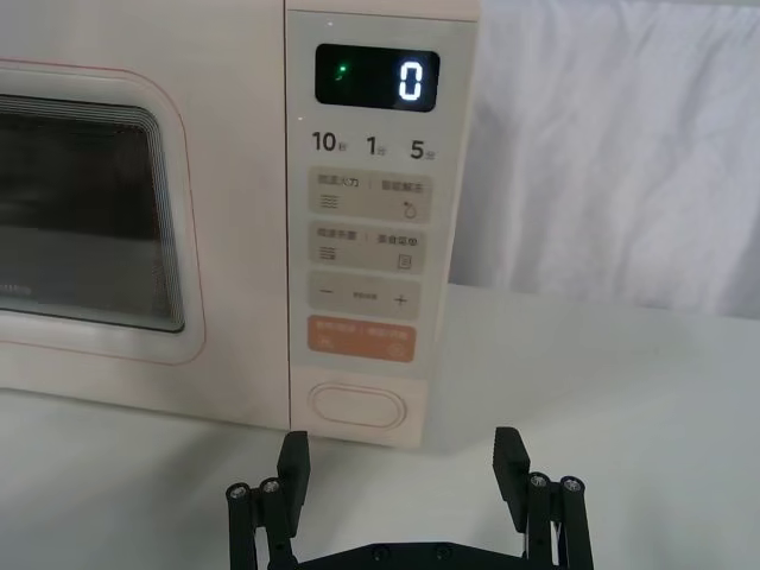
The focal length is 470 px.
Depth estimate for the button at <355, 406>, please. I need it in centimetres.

27.4

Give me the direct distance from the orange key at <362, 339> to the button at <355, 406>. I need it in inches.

1.9

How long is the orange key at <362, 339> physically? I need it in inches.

2.3

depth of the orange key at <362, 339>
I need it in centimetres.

25.2

